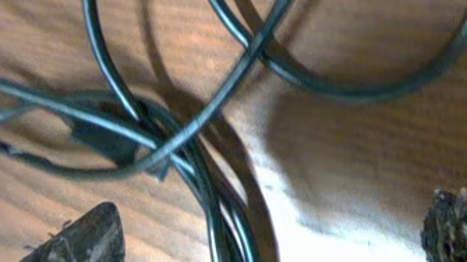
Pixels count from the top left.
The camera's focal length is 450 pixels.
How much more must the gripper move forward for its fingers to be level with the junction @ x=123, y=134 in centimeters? It's 6.2 cm.
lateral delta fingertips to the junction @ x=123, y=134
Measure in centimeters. Probably 4.9 cm left.
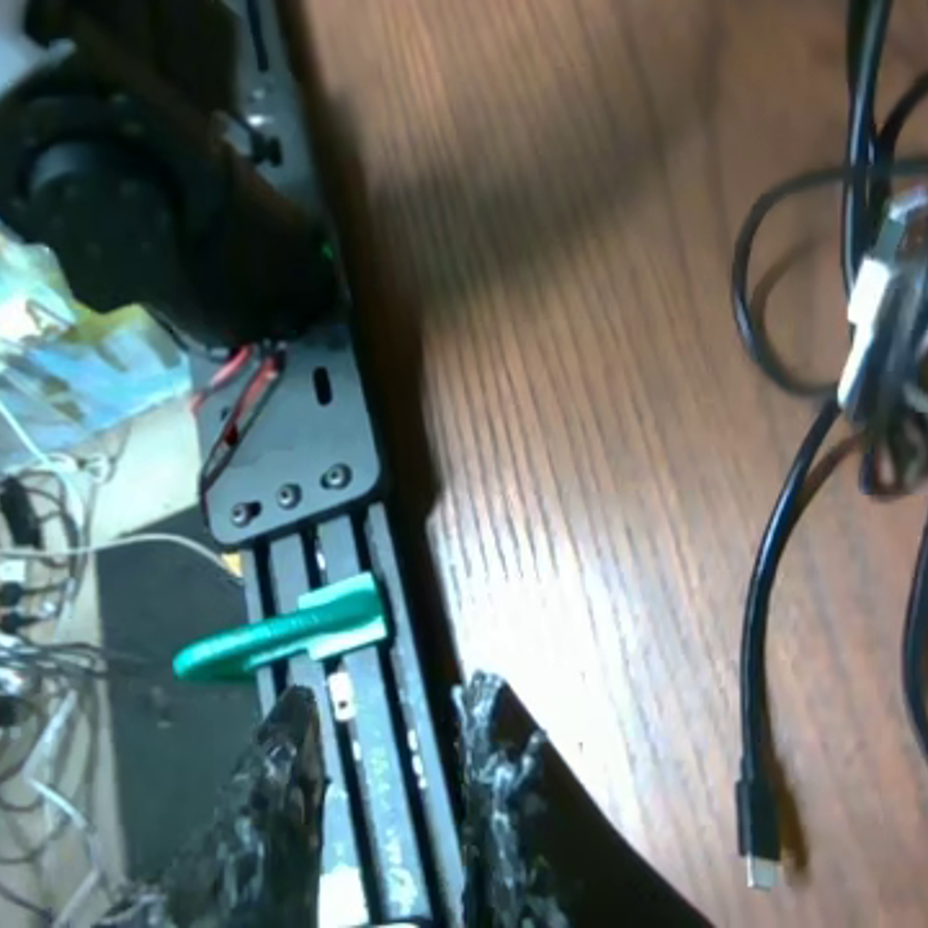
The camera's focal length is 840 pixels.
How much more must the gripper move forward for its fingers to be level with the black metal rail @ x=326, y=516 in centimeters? It's 18.0 cm.
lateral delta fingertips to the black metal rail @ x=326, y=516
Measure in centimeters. Probably 1.7 cm left.
